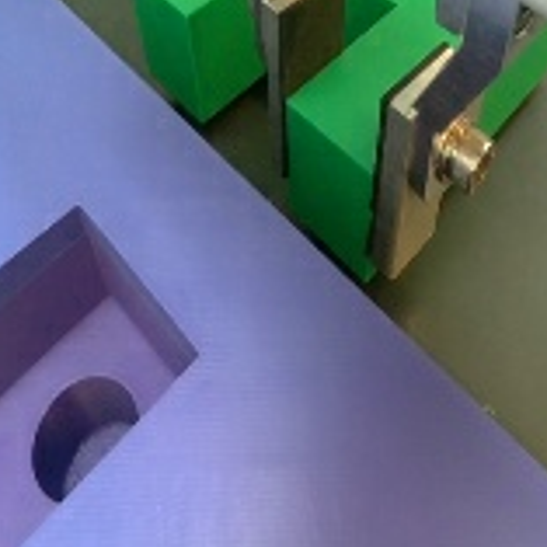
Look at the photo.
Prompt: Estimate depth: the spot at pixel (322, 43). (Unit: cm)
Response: 15.0cm.

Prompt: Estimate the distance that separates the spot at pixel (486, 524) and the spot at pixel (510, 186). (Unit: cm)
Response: Close to 12.1cm.

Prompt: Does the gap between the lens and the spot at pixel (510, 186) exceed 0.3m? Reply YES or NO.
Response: NO.

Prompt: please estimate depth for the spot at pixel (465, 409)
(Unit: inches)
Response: It's 2.9in away.

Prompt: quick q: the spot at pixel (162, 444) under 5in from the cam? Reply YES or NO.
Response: YES.

